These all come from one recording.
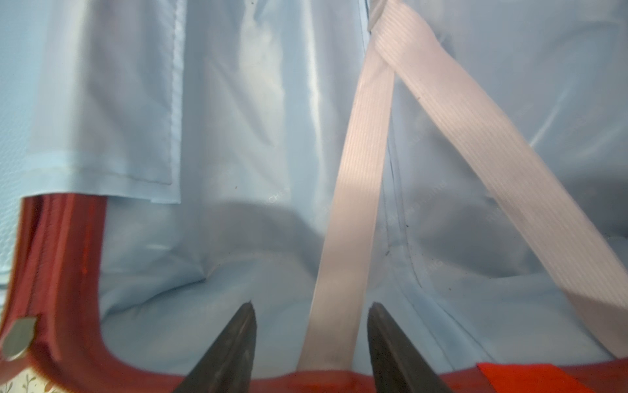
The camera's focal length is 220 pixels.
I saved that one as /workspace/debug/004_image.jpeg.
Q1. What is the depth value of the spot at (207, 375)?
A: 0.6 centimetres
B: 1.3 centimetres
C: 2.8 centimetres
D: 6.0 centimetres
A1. D

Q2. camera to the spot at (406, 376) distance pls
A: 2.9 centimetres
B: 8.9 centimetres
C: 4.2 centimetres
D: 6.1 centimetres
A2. D

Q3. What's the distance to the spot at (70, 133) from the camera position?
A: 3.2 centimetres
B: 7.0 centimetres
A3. B

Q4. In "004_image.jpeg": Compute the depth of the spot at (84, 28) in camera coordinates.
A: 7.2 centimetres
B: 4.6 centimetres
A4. A

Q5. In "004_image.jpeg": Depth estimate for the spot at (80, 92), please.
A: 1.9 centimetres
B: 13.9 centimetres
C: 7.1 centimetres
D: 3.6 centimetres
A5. C

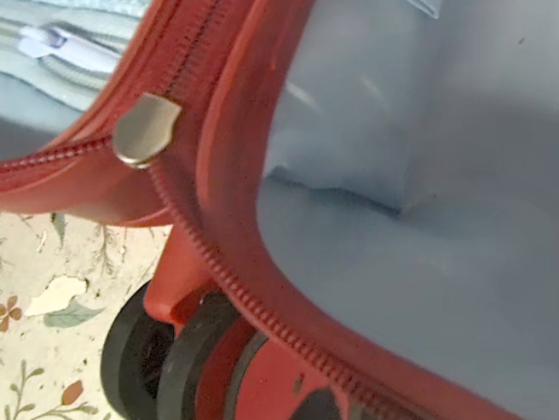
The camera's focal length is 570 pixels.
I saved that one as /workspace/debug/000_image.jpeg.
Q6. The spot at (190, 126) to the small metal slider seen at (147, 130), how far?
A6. 0.8 centimetres.

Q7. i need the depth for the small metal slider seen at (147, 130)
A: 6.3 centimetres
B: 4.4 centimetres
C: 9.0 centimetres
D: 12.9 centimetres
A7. D

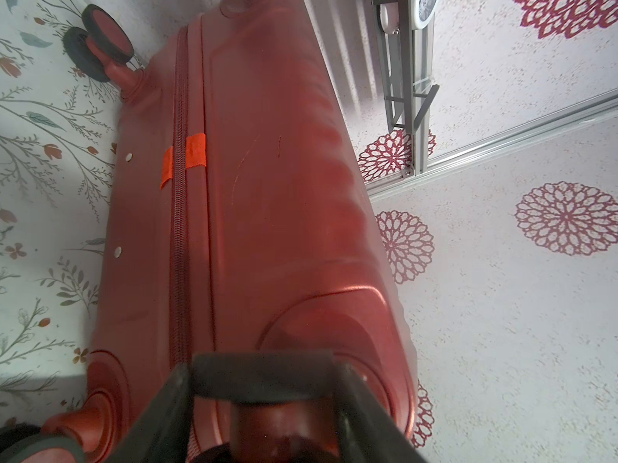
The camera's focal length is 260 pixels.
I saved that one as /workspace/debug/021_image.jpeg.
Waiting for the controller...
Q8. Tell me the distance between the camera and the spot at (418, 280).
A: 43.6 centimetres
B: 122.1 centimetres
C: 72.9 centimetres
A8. C

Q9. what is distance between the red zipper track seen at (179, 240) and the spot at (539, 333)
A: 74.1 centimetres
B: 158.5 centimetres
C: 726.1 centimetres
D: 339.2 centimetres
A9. A

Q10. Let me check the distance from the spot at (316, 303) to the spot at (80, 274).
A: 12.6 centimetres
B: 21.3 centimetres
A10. B

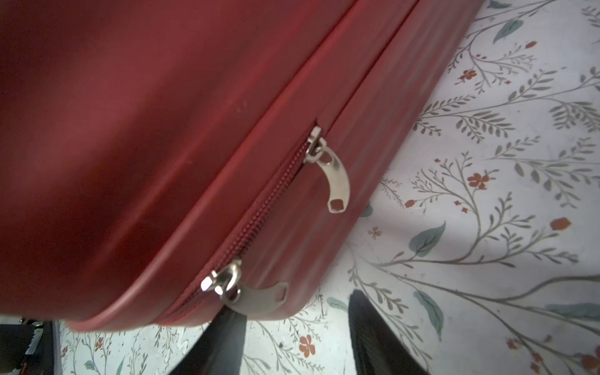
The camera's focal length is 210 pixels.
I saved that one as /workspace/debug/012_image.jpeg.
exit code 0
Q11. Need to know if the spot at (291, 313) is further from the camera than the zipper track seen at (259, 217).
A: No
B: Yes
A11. B

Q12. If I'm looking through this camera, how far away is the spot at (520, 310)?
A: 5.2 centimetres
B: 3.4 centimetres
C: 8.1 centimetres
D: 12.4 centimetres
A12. D

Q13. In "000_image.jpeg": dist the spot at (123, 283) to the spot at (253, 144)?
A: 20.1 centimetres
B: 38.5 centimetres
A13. A

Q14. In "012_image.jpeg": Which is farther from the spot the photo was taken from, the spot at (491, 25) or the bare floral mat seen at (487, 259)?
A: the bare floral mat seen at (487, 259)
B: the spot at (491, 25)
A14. B

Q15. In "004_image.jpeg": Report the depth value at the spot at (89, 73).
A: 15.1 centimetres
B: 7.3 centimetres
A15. B

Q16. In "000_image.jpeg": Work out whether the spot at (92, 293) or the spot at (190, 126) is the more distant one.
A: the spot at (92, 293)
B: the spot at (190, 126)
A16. A

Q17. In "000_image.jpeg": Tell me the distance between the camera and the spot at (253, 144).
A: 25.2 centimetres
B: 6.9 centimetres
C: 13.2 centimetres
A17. C

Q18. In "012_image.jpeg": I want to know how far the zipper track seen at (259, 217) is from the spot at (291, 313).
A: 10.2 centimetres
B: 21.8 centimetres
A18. A

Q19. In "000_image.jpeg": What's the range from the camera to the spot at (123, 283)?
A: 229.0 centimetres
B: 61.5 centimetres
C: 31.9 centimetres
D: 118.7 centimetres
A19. C

